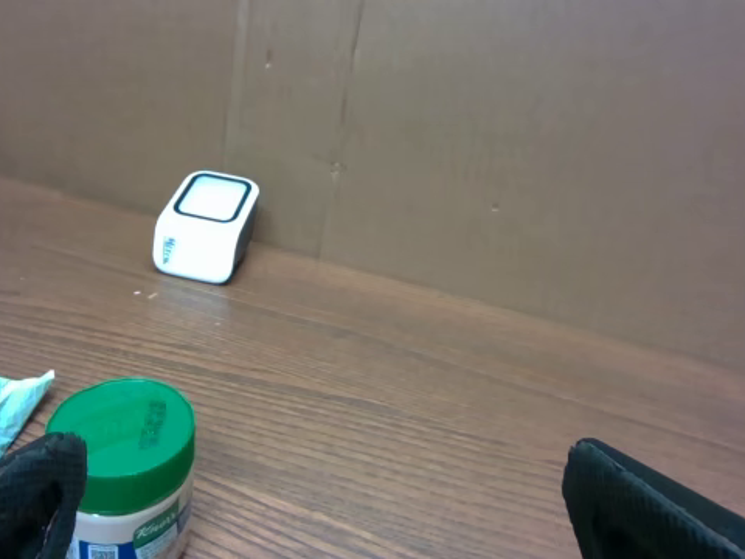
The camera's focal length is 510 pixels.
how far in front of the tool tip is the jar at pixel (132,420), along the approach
The jar at pixel (132,420) is 11.5cm ahead.
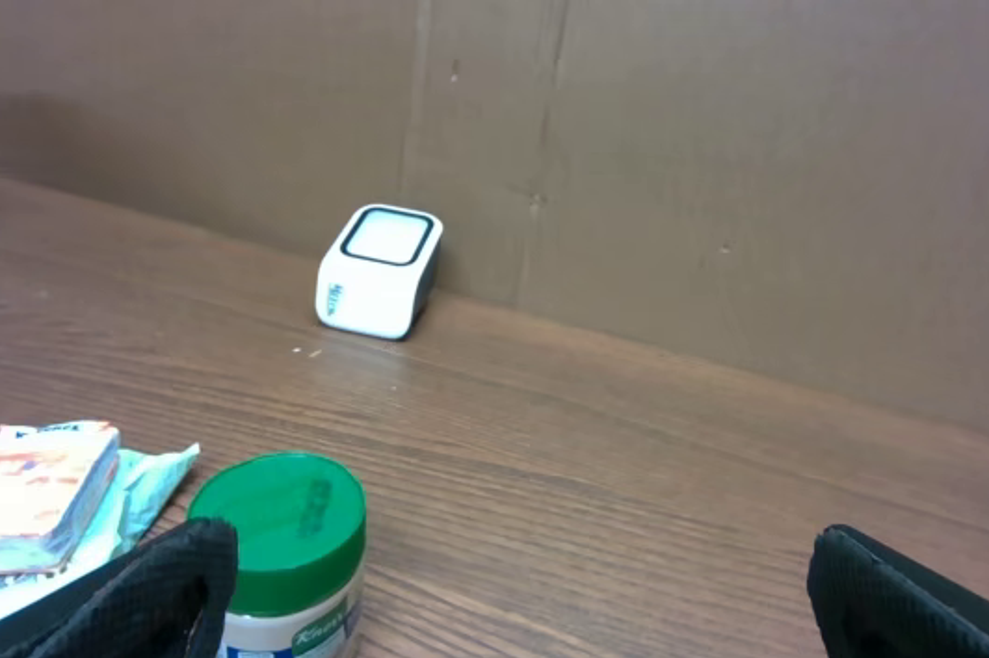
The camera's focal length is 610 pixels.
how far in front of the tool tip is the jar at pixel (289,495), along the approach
The jar at pixel (289,495) is 11.9cm ahead.
